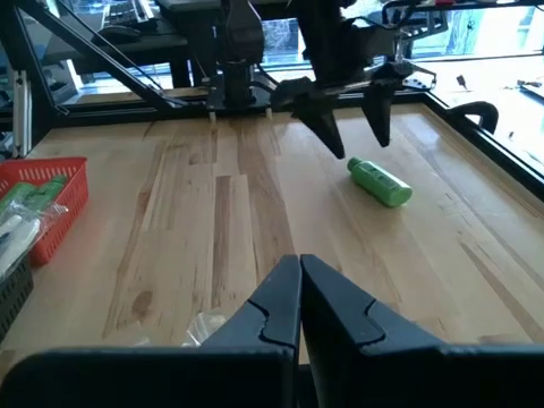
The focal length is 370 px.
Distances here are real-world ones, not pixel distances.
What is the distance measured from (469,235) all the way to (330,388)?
397mm

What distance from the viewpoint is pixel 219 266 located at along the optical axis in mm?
382

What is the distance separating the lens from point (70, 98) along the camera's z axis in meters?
0.779

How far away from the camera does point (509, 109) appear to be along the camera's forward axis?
290.7 centimetres

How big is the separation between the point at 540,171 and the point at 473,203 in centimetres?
11.2

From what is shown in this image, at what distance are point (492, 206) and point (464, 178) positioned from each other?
0.220 feet

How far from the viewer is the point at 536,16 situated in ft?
11.149

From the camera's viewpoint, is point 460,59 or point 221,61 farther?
point 460,59

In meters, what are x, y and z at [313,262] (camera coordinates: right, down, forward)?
(0.011, 0.016, 0.099)

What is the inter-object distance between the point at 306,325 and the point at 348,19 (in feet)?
1.349

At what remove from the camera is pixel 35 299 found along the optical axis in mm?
350

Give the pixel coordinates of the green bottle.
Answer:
(379, 185)

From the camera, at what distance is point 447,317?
323 mm

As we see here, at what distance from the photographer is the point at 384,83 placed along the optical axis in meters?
0.448

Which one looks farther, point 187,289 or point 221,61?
point 221,61

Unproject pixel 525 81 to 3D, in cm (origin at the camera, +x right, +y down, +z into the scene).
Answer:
(229.7, -111.5, 331.4)

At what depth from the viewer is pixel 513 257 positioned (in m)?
0.381

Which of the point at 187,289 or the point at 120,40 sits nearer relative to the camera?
the point at 187,289
